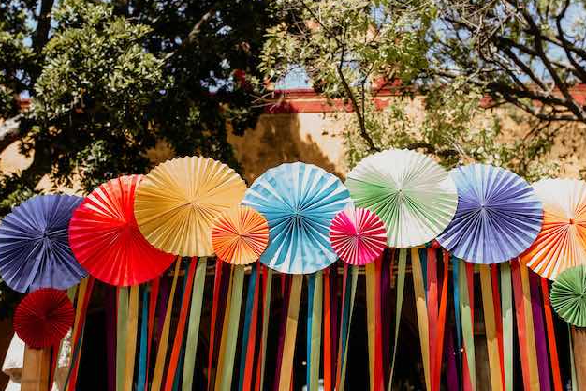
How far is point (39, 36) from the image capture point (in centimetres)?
734

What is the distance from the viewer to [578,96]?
9.12 metres

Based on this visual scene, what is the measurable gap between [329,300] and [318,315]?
0.11 m

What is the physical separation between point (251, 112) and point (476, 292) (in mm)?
3195

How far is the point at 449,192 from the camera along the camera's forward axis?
10.7 feet

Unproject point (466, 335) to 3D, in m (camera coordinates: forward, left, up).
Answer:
(3.25, -0.85, -0.68)

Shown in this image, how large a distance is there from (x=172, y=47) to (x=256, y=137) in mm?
2172

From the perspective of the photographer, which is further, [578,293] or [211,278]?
[211,278]

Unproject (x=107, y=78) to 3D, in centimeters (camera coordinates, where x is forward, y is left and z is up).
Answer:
(617, 170, 107)

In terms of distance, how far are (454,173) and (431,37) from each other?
3912 millimetres

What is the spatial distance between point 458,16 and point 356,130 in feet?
5.68

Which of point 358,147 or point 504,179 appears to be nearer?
point 504,179

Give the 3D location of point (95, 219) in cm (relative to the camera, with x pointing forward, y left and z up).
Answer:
(335, 98, -12)

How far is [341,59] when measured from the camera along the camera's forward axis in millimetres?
5452

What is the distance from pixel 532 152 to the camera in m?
7.41

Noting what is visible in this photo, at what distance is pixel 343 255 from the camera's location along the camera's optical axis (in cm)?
316

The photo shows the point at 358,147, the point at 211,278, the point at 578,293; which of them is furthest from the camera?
the point at 358,147

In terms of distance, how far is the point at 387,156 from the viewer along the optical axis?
3370mm

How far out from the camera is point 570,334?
10.4 feet

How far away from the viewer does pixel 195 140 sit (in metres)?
6.78

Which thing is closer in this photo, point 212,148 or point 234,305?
point 234,305

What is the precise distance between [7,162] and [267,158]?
11.9 feet

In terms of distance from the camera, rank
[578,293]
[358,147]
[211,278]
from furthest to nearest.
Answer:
[358,147] → [211,278] → [578,293]
